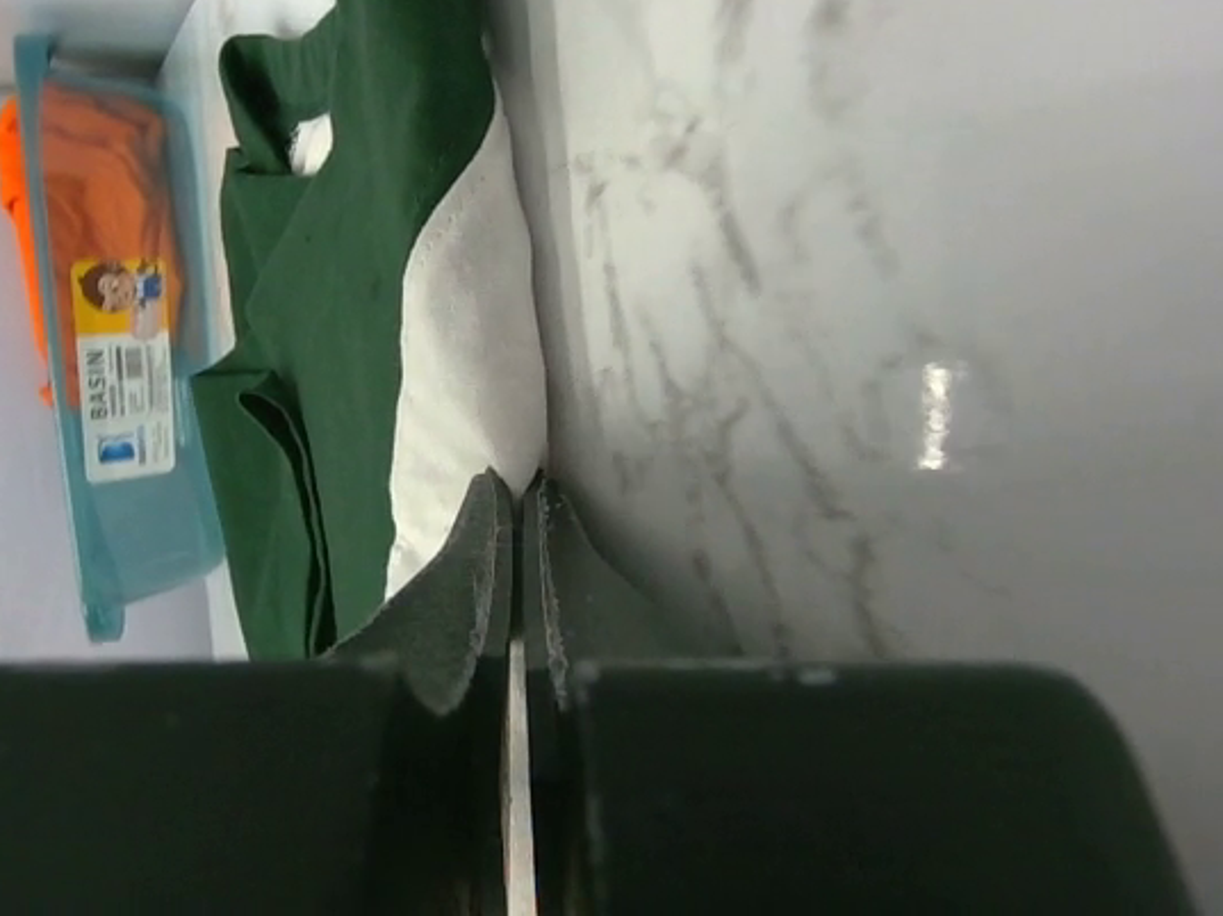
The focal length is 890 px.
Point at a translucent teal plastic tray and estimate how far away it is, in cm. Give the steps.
Location: (146, 534)
Endpoints: (101, 79), (163, 588)
Span in the image = √((163 - 101)² + (588 - 79)²) = 513 px
Actual span ≈ 30.3 cm
Distance from the camera = focal length × actual span / span in the image = 890 × 30.3 / 513 = 52.6 cm
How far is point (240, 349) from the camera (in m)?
0.338
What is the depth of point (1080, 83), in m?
0.068
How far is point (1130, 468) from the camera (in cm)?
6.8
